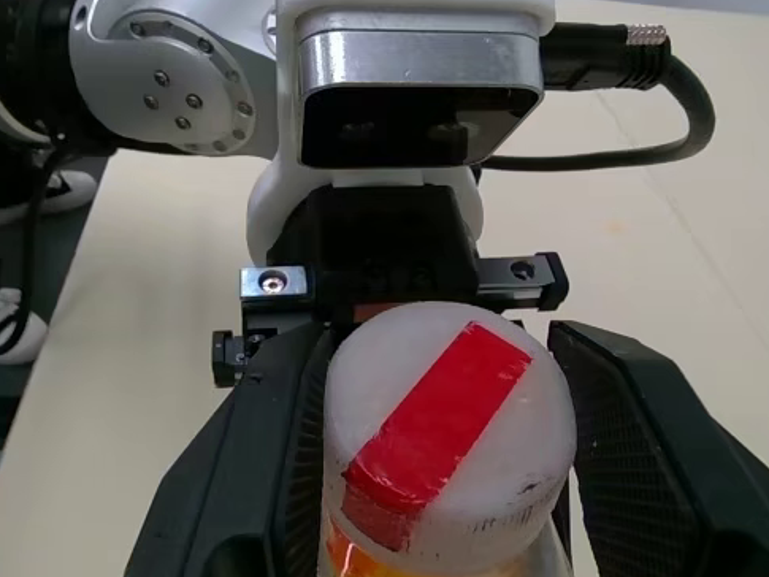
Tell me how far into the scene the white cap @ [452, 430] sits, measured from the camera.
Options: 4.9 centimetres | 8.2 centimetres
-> 8.2 centimetres
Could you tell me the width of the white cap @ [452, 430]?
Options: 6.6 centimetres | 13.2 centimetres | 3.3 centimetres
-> 3.3 centimetres
